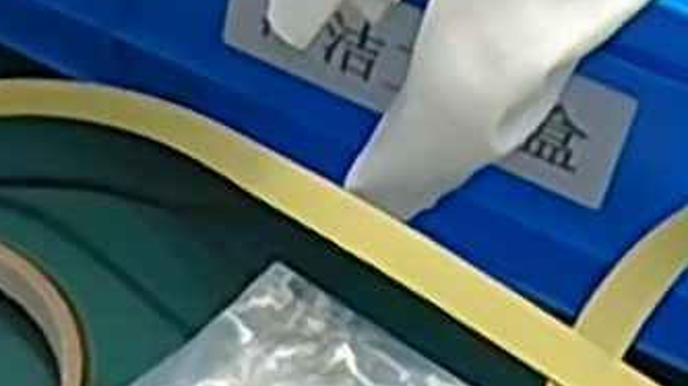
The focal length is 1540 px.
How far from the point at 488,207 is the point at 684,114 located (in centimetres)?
4.6

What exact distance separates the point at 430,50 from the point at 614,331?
0.215 feet

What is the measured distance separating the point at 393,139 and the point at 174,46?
98 millimetres

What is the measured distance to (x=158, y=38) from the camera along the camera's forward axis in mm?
392

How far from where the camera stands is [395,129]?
1.023 feet

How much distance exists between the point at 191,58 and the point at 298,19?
73 millimetres

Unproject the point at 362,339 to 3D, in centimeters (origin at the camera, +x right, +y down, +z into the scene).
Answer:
(0.4, 3.0, 31.6)

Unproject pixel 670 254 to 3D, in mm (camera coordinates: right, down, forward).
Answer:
(64, 12, 311)

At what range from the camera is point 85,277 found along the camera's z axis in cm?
38.0

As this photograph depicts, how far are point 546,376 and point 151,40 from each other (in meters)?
0.147

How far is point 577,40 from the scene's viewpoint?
0.305 m

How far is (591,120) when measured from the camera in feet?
1.126

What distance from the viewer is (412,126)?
309mm

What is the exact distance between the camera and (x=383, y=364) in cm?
30.8

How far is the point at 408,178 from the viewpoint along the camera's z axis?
1.032 ft

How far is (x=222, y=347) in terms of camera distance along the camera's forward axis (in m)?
0.315

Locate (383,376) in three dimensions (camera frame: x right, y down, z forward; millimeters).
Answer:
(7, 36, 305)
